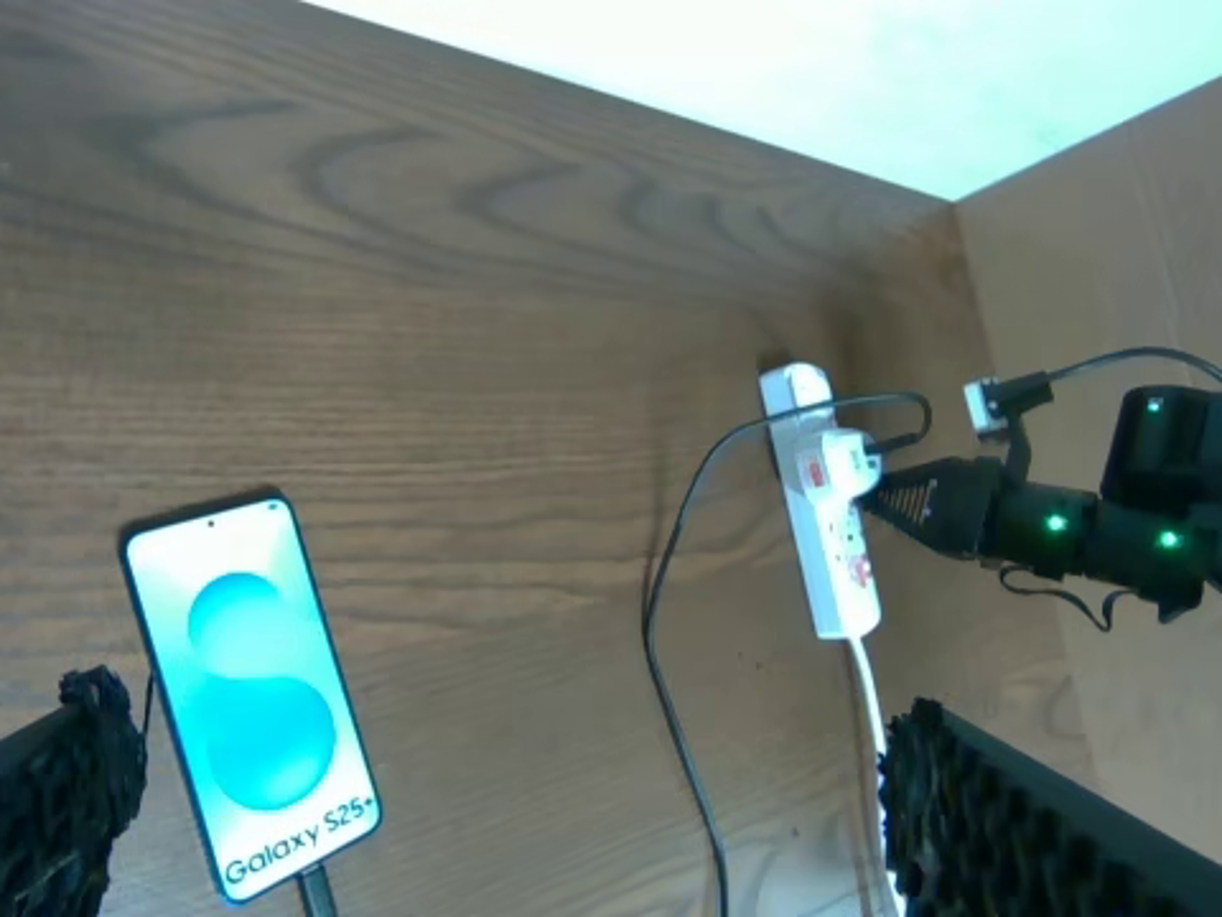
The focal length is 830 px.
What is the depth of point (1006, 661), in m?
0.783
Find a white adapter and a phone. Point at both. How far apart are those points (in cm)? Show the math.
White adapter: pixel (826, 462), depth ≈ 57.4 cm
Phone: pixel (215, 559), depth ≈ 35.2 cm
Gap in the image plane ≈ 34.5 cm
Depth gap = 57.4 - 35.2 = 22.2 cm
Distance = √(gap in the image plane² + depth gap²) = √(34.5² + 22.2²) = 41.0 cm
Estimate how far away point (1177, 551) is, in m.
0.472
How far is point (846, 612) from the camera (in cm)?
59.6
